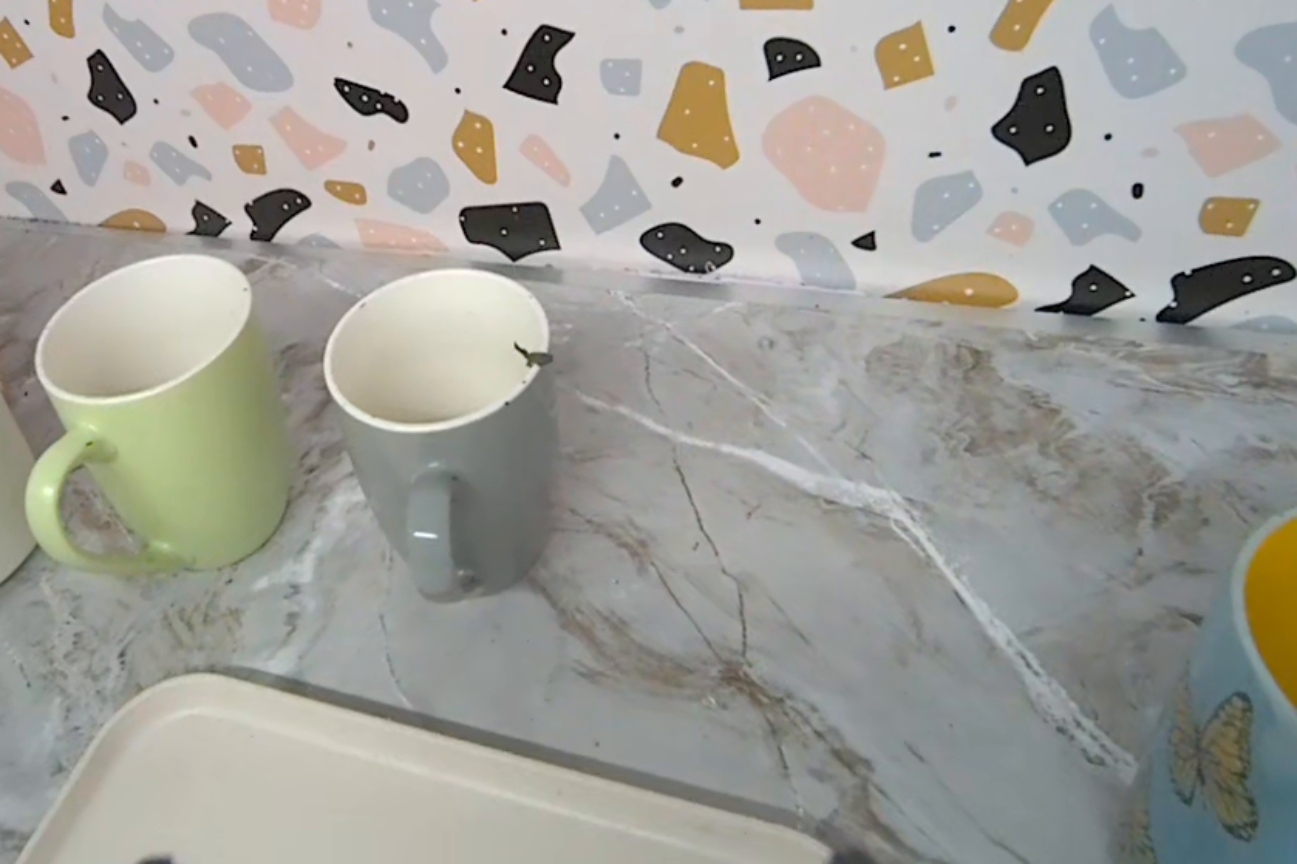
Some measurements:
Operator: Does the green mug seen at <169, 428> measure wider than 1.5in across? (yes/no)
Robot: Yes
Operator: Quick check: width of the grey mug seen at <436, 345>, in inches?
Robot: 2.7in
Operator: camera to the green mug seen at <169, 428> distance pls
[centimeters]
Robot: 37.7cm
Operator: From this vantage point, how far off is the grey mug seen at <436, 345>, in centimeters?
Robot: 40.2cm
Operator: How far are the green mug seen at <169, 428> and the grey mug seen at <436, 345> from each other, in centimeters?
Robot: 10.2cm
